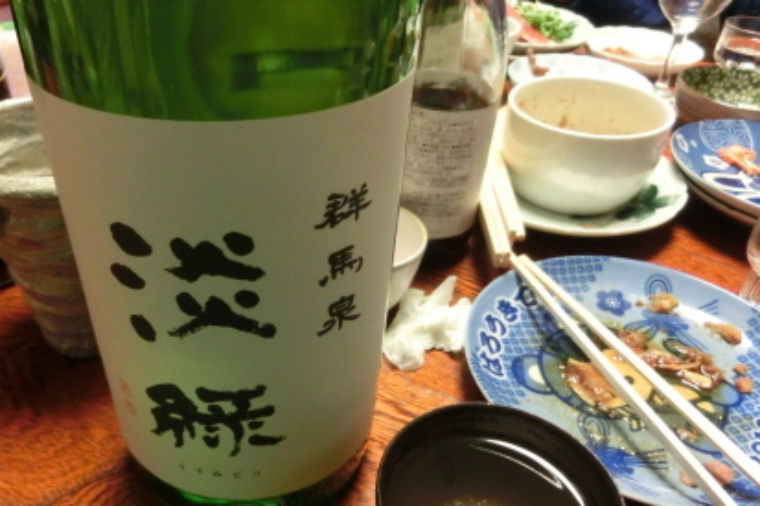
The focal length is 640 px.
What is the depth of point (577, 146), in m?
0.37
